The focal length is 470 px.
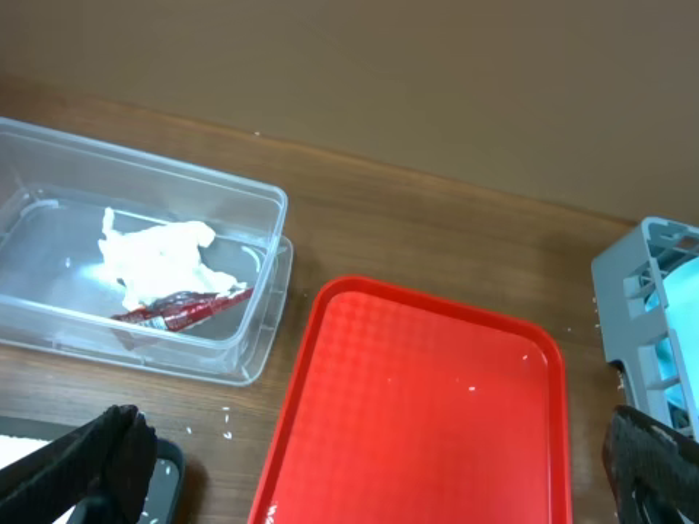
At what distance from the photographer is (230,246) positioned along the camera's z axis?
1.854 feet

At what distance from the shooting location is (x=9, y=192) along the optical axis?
546mm

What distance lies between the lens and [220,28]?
1.846ft

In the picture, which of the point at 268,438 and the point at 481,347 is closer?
the point at 268,438

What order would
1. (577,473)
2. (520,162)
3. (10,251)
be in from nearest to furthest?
(577,473) < (10,251) < (520,162)

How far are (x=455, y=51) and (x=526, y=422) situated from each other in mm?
427

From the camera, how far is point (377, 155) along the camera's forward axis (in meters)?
0.682

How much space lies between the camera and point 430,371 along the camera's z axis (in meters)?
0.519

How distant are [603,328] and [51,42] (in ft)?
2.590

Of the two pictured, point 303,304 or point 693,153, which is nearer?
point 303,304

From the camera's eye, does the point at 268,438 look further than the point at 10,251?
No

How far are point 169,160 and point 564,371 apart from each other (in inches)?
19.30

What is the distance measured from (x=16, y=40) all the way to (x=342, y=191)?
45.2 centimetres

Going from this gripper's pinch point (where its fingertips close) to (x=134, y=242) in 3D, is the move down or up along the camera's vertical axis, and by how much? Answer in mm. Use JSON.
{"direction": "up", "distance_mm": 54}

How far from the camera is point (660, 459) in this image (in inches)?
2.86

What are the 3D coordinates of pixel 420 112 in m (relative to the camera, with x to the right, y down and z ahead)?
(0.093, -0.195, 0.611)

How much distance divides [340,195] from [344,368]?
0.246 meters

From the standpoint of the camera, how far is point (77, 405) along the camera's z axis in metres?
0.452

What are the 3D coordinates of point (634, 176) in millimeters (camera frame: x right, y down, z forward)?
(402, -121, 639)

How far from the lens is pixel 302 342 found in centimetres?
50.8

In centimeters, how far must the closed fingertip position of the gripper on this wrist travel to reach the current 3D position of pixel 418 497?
40.6

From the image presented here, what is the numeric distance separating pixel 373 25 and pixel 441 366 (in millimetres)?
391

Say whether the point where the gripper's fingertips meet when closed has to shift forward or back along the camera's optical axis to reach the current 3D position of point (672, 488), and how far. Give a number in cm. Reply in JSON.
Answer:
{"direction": "back", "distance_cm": 2.5}

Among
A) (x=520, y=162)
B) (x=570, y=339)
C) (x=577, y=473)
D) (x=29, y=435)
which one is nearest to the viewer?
(x=29, y=435)

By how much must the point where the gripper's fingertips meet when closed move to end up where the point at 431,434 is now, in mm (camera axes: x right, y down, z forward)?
(80, 144, 386)

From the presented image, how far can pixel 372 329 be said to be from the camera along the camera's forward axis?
537mm

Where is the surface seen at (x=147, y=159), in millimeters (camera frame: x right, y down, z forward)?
(-205, -105, 495)
